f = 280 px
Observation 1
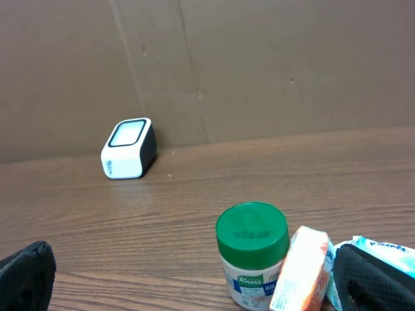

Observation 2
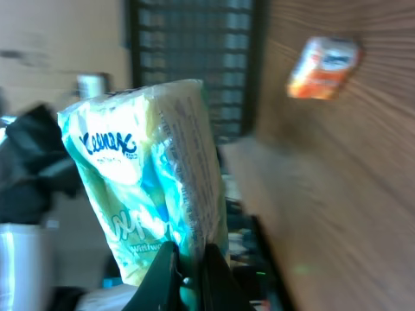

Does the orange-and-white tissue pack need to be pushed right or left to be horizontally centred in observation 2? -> left
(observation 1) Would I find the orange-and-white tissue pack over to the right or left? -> right
